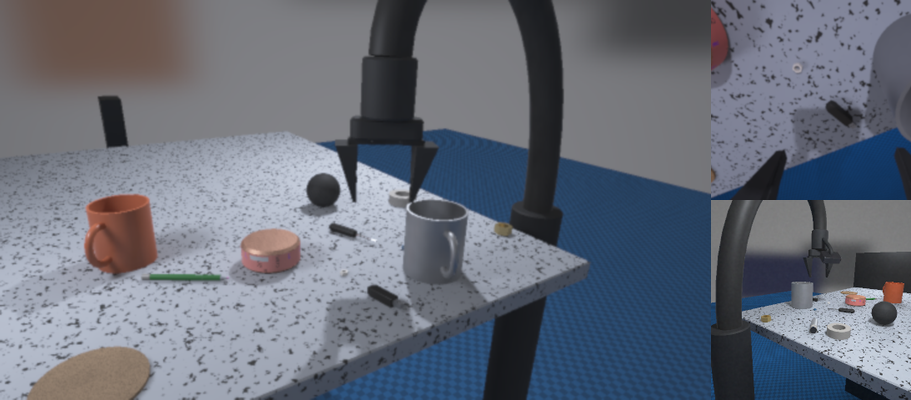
The point at (860,5) nearer to the lens than the point at (846,66)?

Yep

If I'm looking through this camera, how far away is the plug located at (840,114)? Answer in a sentence.

The plug located at (840,114) sits about 21.0 cm away.

How far off is the nut located at (797,70) from whoever took this picture? Answer in a sentence.

I'd estimate 19.6 cm.

